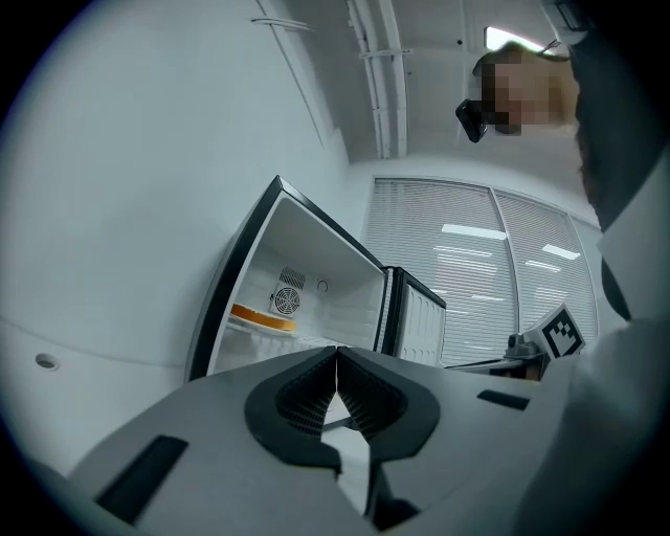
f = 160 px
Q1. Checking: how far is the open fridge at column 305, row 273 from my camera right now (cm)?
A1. Roughly 52.7 cm.

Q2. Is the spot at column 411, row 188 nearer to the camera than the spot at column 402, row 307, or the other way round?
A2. The spot at column 402, row 307.

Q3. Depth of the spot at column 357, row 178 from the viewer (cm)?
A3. Roughly 141.2 cm.

